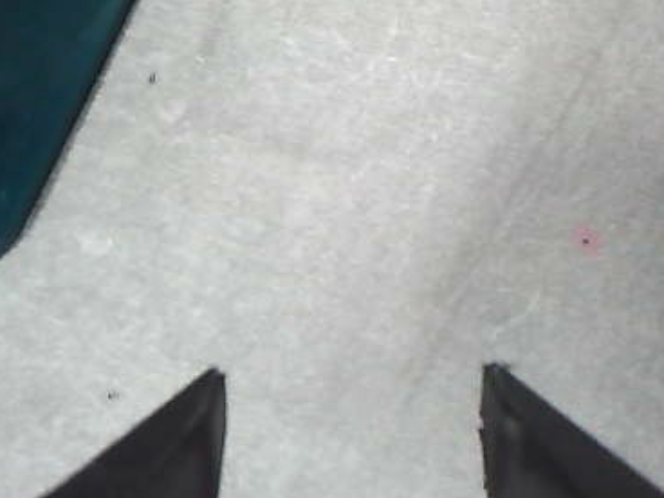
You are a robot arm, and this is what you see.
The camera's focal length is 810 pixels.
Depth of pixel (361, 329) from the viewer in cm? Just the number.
26.8
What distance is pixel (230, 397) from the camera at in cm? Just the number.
26.3
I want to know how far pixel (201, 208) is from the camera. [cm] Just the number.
27.3
